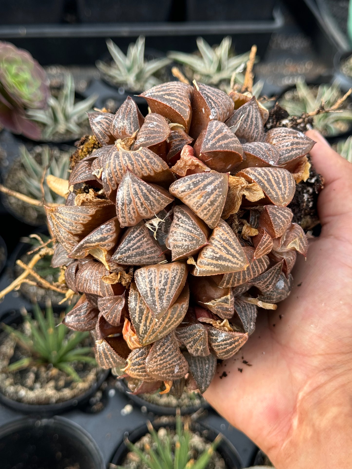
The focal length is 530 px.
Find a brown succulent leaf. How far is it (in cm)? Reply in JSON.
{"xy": [135, 165], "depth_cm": 25.3}
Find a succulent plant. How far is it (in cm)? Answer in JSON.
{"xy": [179, 231], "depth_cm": 25.3}
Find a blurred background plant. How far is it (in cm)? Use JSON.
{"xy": [131, 66], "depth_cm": 56.5}
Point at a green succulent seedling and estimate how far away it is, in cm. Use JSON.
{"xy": [213, 64], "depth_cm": 55.1}
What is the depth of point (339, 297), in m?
0.313
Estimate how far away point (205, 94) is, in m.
0.272
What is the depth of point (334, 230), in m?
0.330
